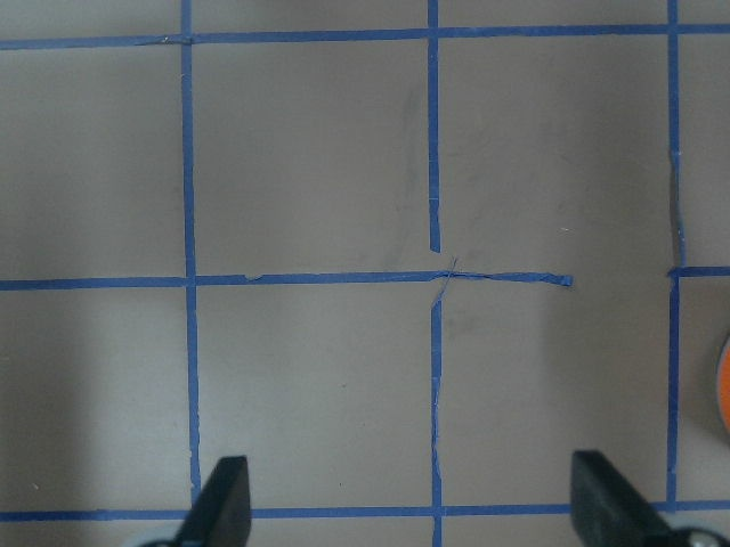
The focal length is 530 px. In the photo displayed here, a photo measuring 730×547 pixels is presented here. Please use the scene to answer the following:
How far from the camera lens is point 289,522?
1.773ft

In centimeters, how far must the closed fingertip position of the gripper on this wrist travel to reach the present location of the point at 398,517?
42.4

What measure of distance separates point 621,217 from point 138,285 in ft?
1.598

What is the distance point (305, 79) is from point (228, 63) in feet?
0.253

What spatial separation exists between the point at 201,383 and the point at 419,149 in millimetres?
321

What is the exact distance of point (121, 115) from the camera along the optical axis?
0.524 meters

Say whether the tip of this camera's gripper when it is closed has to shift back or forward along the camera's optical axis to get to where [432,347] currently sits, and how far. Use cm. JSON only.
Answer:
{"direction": "forward", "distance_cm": 37.2}

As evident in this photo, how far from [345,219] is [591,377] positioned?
0.967ft

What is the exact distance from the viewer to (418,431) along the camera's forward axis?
21.10 inches

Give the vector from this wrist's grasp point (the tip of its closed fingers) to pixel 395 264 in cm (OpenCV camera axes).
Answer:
(1.6, -6.9, 36.9)

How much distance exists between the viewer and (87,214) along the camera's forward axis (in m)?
0.528

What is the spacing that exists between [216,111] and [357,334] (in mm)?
263

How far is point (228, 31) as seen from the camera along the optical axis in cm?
52.1

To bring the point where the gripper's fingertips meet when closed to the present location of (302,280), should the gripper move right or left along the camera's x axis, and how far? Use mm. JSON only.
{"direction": "left", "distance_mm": 76}

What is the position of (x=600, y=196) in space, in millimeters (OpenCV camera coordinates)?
(233, -79, 526)

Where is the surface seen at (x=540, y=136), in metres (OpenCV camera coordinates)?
(0.172, -0.138, 0.524)

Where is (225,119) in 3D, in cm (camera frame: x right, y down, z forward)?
(-14.0, -15.5, 52.4)

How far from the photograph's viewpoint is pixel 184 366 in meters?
0.534

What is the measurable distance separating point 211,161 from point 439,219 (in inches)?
9.21

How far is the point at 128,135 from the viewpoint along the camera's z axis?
1.723 feet

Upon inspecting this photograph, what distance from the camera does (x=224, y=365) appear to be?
0.534 metres

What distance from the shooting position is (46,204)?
52.8cm
